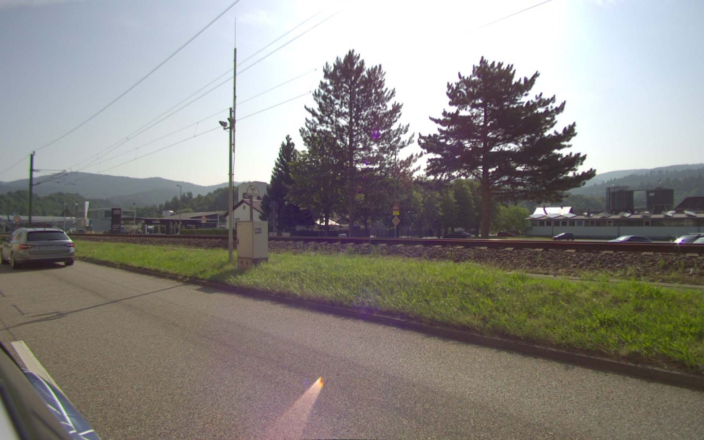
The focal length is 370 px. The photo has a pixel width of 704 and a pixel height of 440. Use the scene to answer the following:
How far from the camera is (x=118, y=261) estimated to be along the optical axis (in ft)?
45.5

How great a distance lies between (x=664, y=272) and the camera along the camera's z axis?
6.13 m

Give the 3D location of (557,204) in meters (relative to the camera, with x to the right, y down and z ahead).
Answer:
(14.75, -1.00, 25.62)

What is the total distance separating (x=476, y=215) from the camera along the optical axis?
2662 inches

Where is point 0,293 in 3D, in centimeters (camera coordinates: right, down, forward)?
(-807, 169, 852)

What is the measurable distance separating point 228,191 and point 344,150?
74.9 feet

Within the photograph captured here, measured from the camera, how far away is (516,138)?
75.0 ft

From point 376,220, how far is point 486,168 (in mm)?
19607

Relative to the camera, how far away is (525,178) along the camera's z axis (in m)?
22.9

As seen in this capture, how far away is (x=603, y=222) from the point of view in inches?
3046

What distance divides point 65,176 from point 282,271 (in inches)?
1944

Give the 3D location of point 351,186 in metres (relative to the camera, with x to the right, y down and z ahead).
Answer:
(0.42, -2.81, 32.61)

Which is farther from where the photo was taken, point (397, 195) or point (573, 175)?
point (397, 195)

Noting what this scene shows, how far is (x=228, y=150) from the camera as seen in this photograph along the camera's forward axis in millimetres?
11234

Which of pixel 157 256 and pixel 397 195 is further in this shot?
pixel 397 195

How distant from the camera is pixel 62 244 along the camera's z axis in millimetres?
12003

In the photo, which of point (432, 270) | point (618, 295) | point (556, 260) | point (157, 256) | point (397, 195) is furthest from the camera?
point (397, 195)

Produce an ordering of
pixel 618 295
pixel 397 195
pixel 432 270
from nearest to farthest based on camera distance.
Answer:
pixel 618 295 < pixel 432 270 < pixel 397 195

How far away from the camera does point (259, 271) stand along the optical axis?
9097mm

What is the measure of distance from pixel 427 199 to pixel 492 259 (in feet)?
159

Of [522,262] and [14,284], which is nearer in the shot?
[522,262]

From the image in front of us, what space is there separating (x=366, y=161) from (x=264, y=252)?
21155 mm

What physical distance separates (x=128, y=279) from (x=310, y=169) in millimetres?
24224
